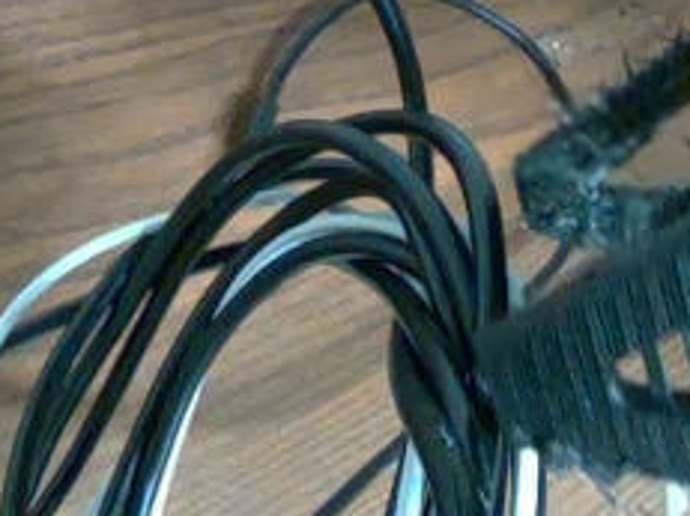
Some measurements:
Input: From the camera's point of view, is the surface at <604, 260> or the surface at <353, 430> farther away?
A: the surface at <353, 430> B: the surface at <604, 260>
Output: A
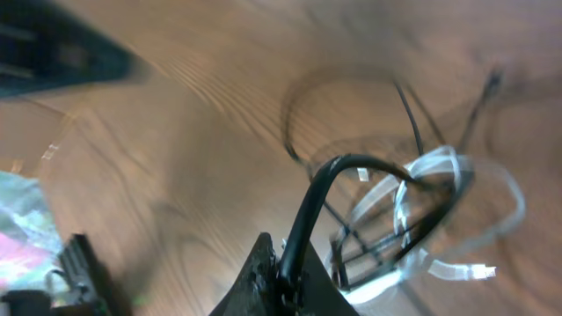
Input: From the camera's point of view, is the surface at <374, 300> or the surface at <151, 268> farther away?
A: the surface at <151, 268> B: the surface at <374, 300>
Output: A
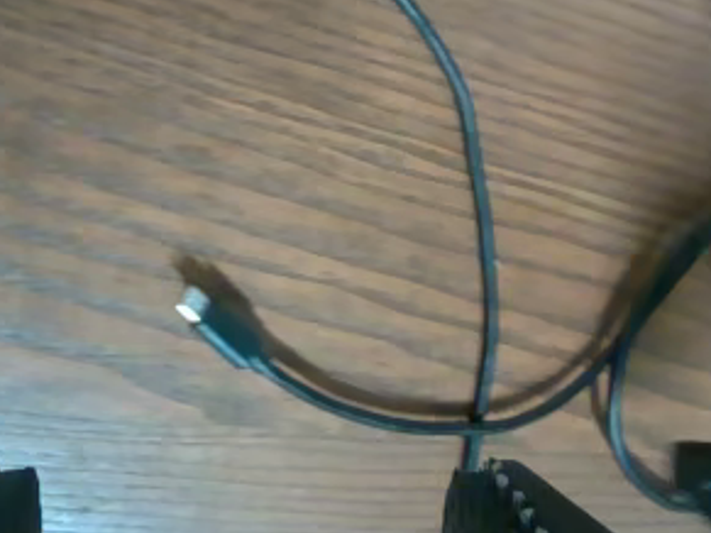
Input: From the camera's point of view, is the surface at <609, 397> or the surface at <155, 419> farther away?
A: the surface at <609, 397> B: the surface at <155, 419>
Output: A
